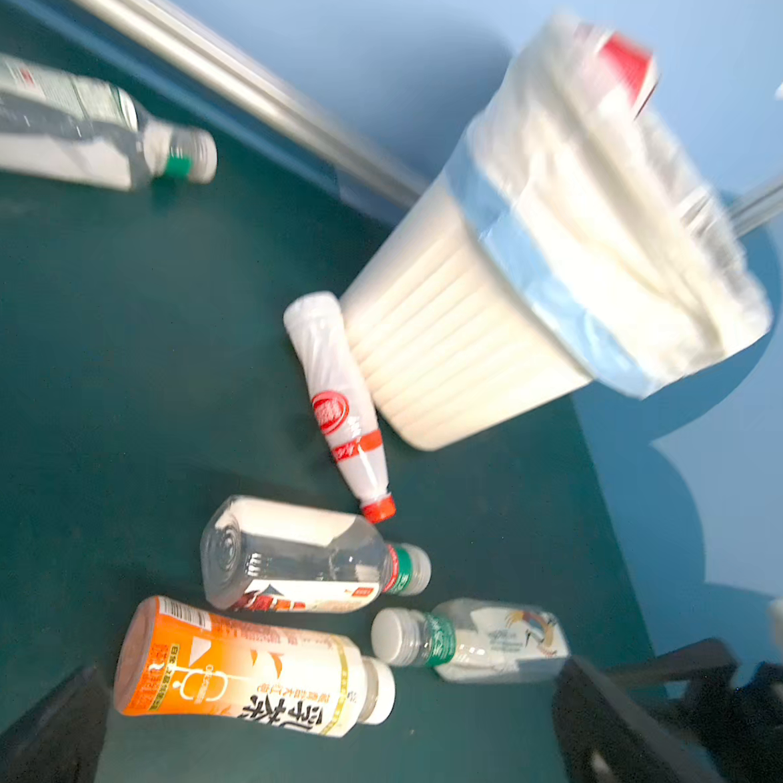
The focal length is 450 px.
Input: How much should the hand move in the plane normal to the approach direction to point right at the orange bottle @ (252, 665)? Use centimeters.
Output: left: 4.3cm, down: 15.0cm
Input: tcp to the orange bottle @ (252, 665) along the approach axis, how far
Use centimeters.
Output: around 11.2cm
